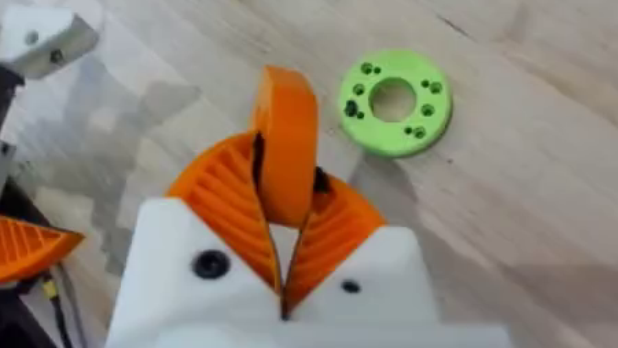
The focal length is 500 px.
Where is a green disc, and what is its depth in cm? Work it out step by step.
Location: (393, 139)
Opposite edges: (338, 103), (451, 103)
Span in the image = 451 - 338 = 113 px
Actual span ≈ 8.7 cm
Distance = focal length × actual span / span in the image = 500 × 8.7 / 113 = 38.5 cm
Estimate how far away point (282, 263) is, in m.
0.381
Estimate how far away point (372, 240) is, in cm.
16.4
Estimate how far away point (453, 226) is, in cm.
38.6
